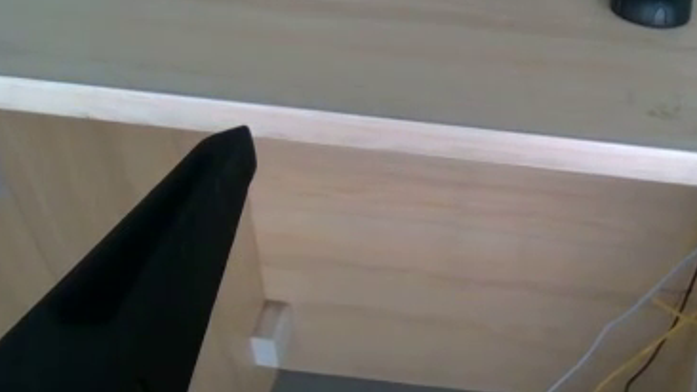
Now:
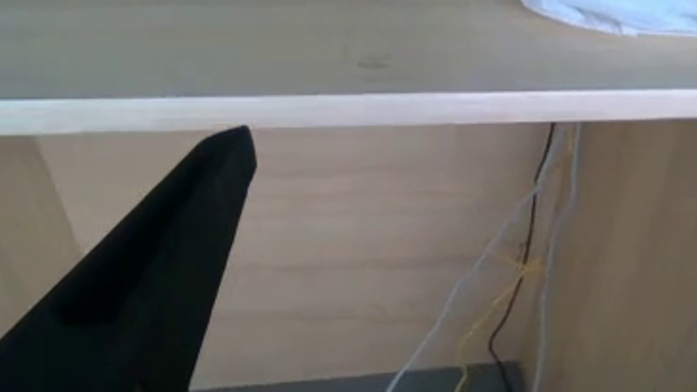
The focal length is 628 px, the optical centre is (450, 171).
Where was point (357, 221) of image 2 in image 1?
[516, 242]
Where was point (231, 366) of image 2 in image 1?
[366, 359]
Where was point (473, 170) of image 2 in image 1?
[646, 209]
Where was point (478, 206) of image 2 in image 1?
[644, 246]
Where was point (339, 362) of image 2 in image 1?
[469, 376]
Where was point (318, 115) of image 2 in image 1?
[606, 163]
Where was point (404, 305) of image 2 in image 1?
[546, 332]
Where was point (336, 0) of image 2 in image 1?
[604, 37]
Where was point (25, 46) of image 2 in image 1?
[320, 56]
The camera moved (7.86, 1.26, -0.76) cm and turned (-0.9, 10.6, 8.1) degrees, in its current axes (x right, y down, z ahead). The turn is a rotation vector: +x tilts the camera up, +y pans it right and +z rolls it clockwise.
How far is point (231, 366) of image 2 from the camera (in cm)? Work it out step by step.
In image 1: (366, 359)
Lens distortion: small
Corrected for the turn = (366, 359) rotated by (0.9, -10.6, -8.1) degrees = (273, 374)
Parallax in x = 273 - 231 = 42 px
Pixels from centre = 273 - 450 = -177 px
Depth = (focal length · move right - pixels from centre · move ahead) / parallax = (628 · 7.86 - (-177) · (-0.76)) / 42 = (4936.08 - 134.52) / 42 = 4801.56 / 42 = 114.3 cm
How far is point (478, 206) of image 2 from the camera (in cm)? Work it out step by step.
In image 1: (644, 246)
Lens distortion: small
Corrected for the turn = (644, 246) rotated by (0.9, -10.6, -8.1) degrees = (530, 214)
Parallax in x = 530 - 478 = 52 px
Pixels from centre = 530 - 450 = 80 px
Depth = (focal length · move right - pixels from centre · move ahead) / parallax = (628 · 7.86 - 80 · (-0.76)) / 52 = (4936.08 - (-60.8)) / 52 = 4996.88 / 52 = 96.1 cm
